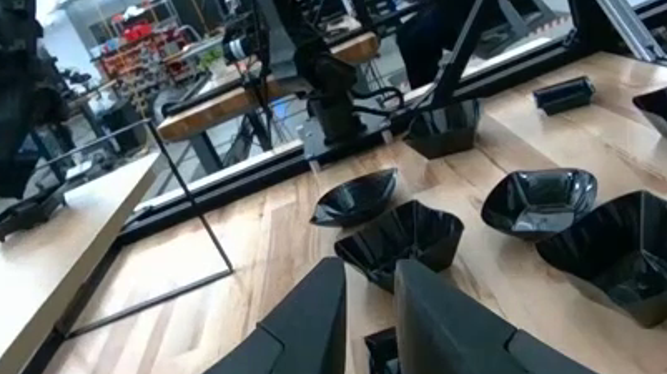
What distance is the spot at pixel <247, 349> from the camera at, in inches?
2.6 inches or so.

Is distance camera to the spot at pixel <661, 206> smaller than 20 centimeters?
no

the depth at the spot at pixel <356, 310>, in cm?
The camera is 41.9 centimeters from the spot at pixel <356, 310>.

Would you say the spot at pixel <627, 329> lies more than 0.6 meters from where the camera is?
no

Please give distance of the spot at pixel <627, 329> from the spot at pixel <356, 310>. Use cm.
About 19.0 centimeters apart.

